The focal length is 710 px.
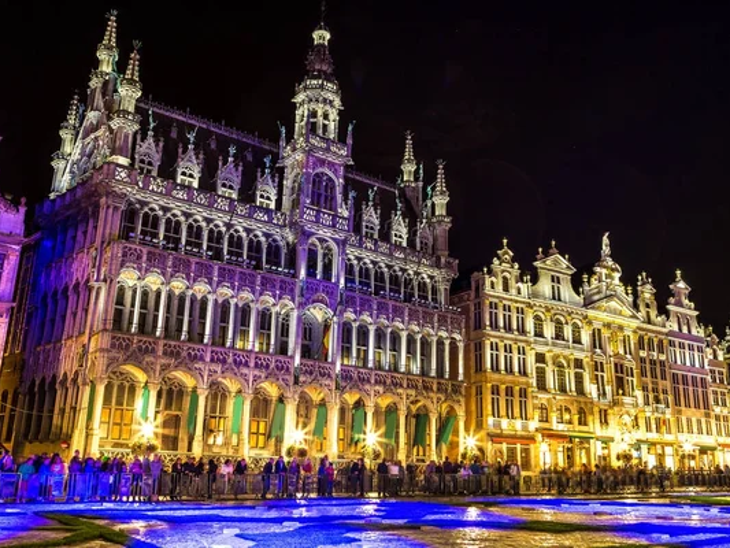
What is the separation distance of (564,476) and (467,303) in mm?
20320

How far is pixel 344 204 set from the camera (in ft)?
173

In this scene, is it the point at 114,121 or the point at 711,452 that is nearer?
the point at 114,121

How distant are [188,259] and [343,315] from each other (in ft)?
37.8

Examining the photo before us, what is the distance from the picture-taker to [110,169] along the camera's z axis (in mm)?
40543

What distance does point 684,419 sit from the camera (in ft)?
226

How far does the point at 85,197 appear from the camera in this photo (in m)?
42.6

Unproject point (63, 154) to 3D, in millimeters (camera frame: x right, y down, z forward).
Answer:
(-20975, -8344, 49406)

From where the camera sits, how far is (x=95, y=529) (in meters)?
14.9

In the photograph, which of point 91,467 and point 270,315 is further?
point 270,315

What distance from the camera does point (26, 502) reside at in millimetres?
24582

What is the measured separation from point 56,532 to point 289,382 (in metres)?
29.1

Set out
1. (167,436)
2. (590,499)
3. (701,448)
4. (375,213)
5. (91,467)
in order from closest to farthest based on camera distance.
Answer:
(91,467) → (590,499) → (167,436) → (375,213) → (701,448)

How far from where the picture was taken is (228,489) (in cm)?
2927

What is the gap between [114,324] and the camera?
130 feet

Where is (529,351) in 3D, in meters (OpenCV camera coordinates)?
(13.66, 6.43, 58.87)

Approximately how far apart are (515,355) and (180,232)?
2901 cm

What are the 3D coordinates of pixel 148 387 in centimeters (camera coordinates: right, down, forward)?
(-1163, 607, 3813)

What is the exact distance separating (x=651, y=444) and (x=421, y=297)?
27.9m

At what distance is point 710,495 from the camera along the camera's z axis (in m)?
37.9

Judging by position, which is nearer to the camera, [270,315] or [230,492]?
[230,492]

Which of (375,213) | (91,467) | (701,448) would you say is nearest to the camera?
(91,467)

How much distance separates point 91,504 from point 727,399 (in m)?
71.0
